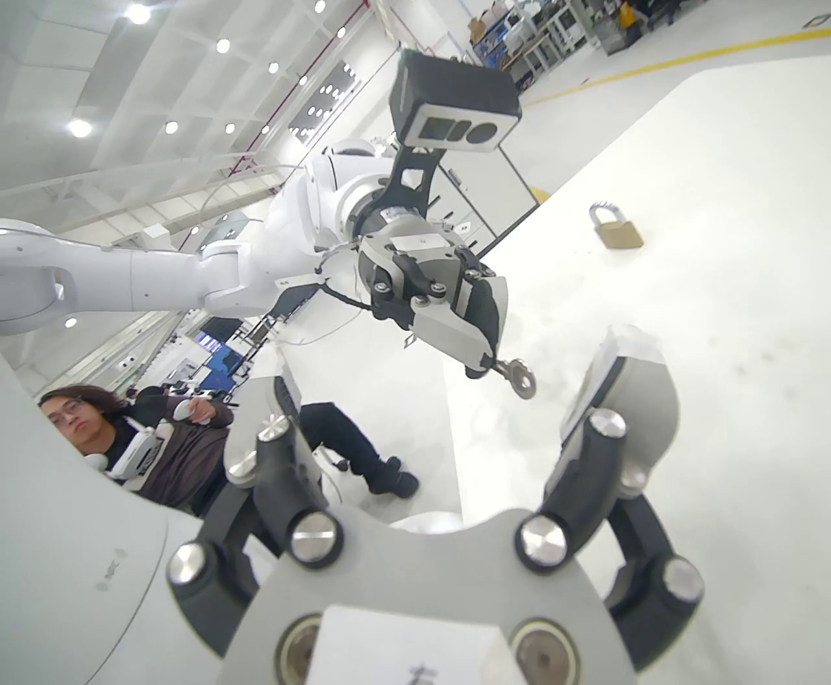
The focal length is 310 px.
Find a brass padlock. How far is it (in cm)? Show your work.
Pixel: (617, 228)
Edge pixels: (599, 237), (626, 218)
Apparent size = sqrt((626 - 599)^2 + (237 - 218)^2) = 33 px
Physical size: about 3.4 cm
Depth = focal length * physical size / apparent size = 310 * 3.4 / 33 = 31.9 cm
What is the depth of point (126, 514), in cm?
30.5
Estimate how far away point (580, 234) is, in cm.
41.7
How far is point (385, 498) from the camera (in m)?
1.522
